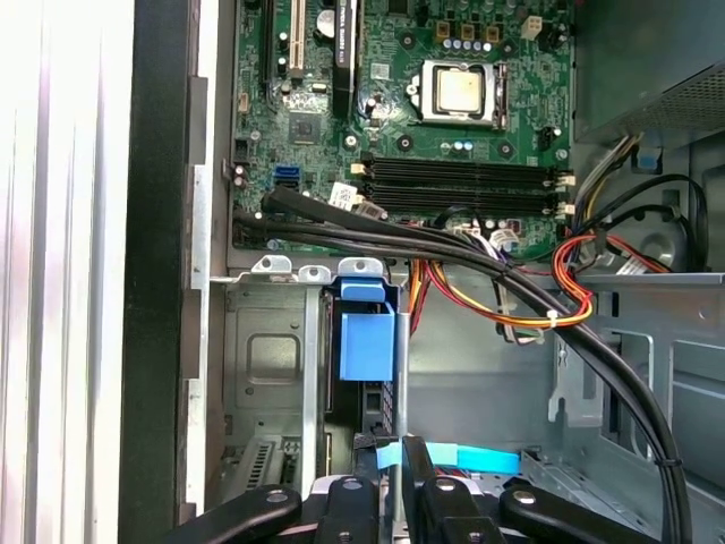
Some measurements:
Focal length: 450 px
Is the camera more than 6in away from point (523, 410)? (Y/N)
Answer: Y
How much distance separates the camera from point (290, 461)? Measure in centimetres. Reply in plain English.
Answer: The camera sees point (290, 461) at a depth of 28.0cm.
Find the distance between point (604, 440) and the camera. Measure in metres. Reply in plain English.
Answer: Point (604, 440) lies at roughly 0.289m from the camera.
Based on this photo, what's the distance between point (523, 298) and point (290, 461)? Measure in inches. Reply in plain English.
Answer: The real-world distance between point (523, 298) and point (290, 461) is approximately 6.9in.
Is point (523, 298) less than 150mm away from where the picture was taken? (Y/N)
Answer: N
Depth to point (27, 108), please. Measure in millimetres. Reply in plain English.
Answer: Measured from the camera, point (27, 108) is 312mm away.
